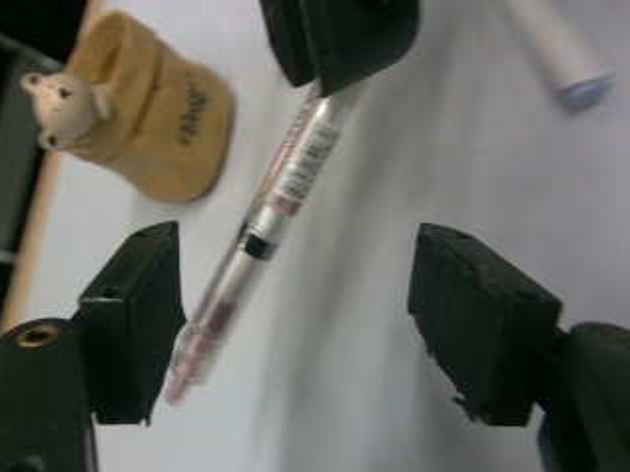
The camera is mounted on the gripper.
How long is the tan bear-shaped cup please? Reply in plain English. It's about 4.1 inches long.
